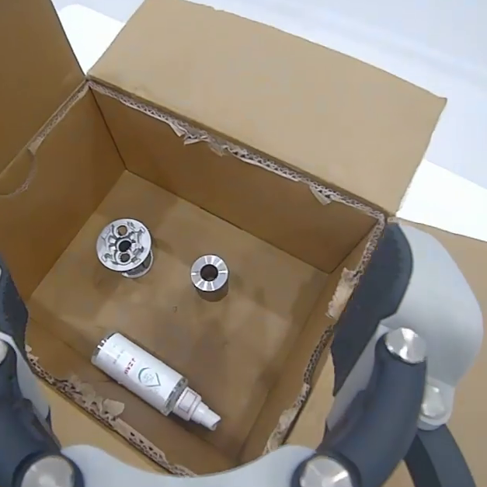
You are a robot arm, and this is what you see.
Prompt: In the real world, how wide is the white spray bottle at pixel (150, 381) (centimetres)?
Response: 3.8 centimetres

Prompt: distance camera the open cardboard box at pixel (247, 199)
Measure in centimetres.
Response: 38.1 centimetres

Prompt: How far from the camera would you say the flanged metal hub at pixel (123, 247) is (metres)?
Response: 0.397 metres

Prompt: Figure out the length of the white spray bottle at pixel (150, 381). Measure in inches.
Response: 5.3 inches

